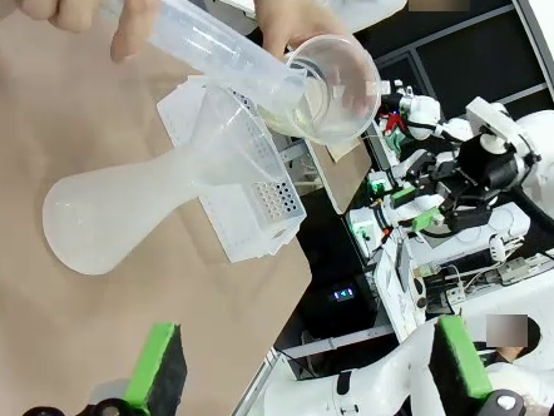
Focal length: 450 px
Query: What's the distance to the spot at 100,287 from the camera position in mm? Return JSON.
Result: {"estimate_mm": 441}
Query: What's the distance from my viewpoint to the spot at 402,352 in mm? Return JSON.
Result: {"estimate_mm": 790}
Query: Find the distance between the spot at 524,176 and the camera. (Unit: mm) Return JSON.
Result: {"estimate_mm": 583}
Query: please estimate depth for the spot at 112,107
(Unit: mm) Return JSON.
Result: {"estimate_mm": 559}
